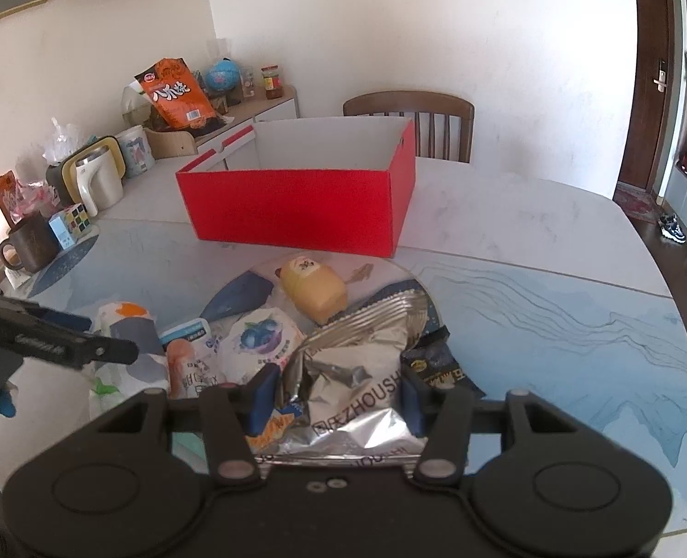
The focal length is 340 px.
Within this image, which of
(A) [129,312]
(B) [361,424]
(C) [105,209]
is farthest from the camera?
(C) [105,209]

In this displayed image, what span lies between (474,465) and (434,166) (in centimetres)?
50.9

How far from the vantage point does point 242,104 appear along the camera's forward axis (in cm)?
119.0

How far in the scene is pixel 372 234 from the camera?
0.37 metres

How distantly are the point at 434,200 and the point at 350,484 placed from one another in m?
0.47

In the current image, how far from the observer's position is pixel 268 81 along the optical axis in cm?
113.3

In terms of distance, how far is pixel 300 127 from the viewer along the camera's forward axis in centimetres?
51.8

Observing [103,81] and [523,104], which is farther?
[523,104]

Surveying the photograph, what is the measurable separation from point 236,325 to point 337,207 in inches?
6.59

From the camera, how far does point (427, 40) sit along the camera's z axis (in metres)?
0.93

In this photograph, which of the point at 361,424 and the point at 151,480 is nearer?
the point at 151,480

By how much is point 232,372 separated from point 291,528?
0.717ft

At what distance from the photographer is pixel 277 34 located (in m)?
1.06

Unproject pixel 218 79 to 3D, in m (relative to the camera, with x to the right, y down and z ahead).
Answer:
(-0.485, -0.791, 1.117)

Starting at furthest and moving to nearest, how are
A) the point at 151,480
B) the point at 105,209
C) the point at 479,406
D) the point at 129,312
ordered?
the point at 105,209
the point at 129,312
the point at 479,406
the point at 151,480

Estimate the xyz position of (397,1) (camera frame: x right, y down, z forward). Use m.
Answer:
(0.184, -0.941, 0.859)

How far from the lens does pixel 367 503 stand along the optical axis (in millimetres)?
48

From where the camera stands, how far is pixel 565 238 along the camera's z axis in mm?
391

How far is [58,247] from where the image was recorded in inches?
20.27

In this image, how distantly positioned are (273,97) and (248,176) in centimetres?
103.3

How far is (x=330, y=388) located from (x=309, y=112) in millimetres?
1350

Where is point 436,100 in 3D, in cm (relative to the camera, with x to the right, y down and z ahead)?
(31.5, -60.6, 101.7)
